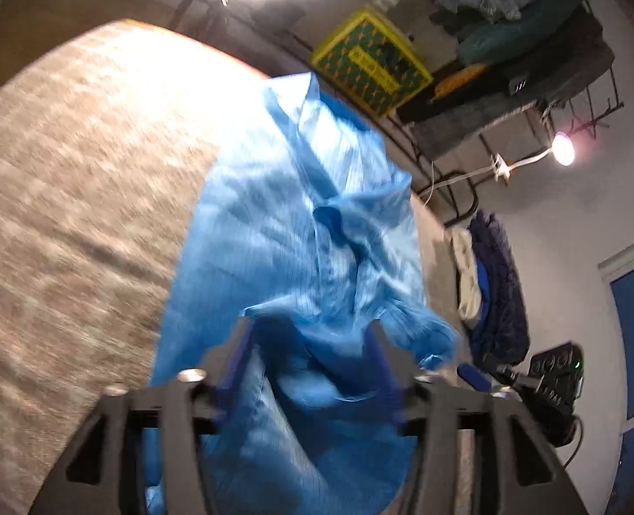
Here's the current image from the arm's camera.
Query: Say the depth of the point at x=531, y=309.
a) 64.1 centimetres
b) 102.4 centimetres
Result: b) 102.4 centimetres
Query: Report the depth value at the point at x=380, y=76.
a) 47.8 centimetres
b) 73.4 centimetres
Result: b) 73.4 centimetres
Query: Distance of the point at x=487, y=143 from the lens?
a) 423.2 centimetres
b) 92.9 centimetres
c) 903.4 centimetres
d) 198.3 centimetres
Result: b) 92.9 centimetres
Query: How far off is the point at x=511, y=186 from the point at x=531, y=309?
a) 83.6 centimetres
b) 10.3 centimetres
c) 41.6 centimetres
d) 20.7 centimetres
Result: a) 83.6 centimetres
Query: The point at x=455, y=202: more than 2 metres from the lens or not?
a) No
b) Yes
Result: a) No
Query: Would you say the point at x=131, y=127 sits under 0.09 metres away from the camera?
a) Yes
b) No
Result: b) No
